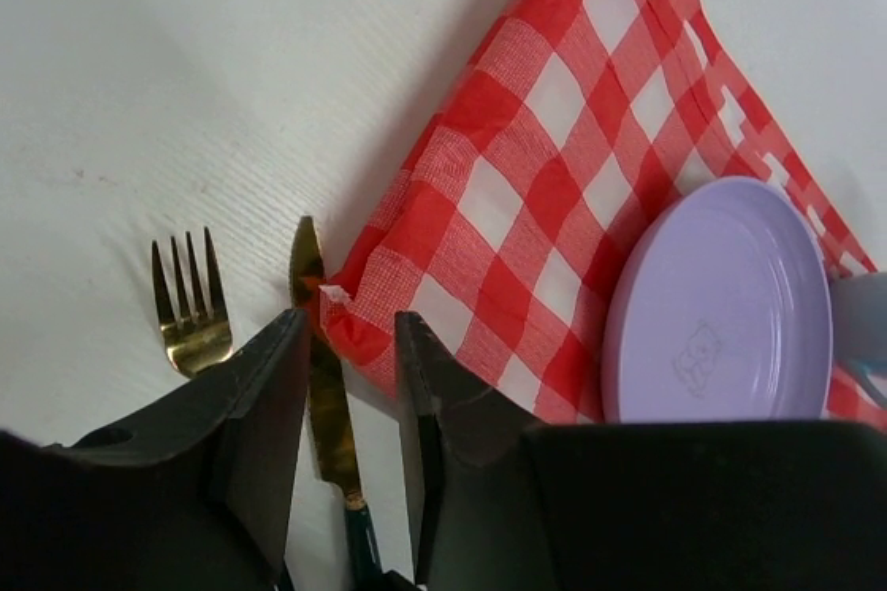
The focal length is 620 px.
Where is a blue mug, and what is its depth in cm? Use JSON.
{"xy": [857, 297], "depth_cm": 40.8}
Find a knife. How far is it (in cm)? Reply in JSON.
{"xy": [328, 404], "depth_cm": 24.4}
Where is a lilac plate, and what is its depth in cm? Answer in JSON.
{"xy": [719, 312], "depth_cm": 35.7}
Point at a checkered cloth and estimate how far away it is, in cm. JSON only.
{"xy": [599, 102], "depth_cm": 27.7}
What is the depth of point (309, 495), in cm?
24.2
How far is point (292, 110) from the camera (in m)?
0.235
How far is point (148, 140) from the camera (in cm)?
20.9
